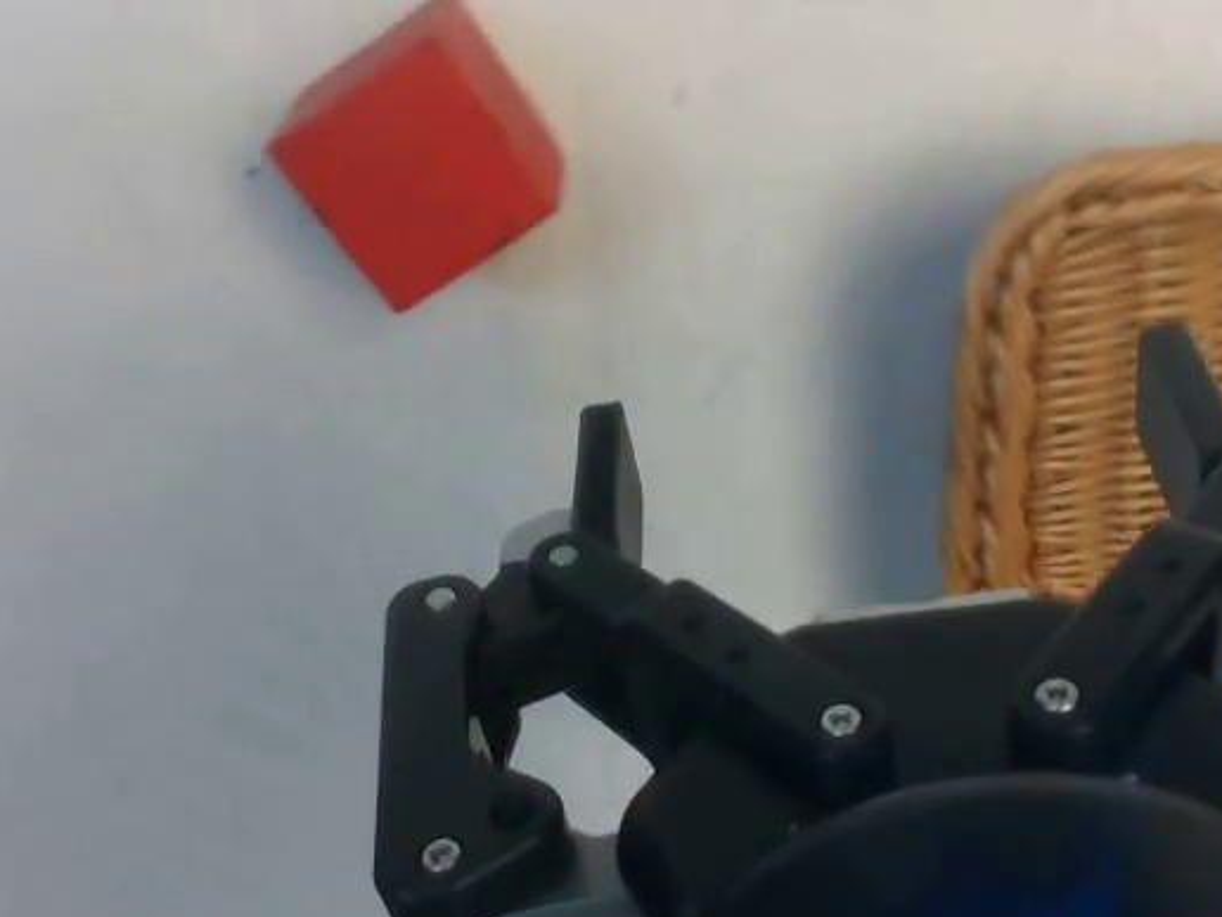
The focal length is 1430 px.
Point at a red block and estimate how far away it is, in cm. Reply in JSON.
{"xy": [420, 152], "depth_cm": 33.2}
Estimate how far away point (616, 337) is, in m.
0.412
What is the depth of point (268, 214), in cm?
38.9
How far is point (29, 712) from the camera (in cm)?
47.5
